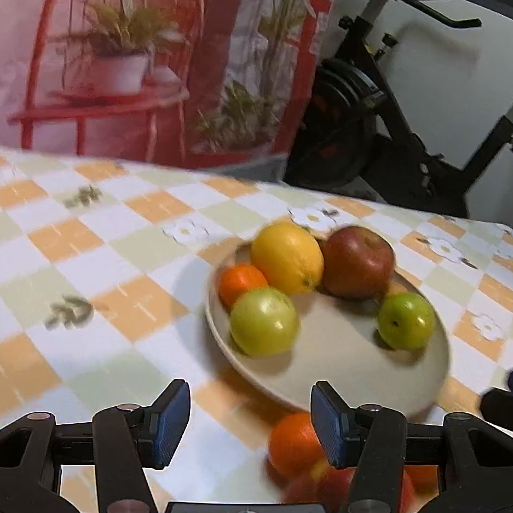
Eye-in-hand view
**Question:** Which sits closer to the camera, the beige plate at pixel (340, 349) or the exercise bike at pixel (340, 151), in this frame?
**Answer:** the beige plate

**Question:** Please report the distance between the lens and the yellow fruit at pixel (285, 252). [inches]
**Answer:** 12.0 in

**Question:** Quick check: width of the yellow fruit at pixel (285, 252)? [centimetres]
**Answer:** 6.1 cm

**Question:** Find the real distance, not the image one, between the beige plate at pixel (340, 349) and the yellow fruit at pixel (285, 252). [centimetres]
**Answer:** 8.3 cm

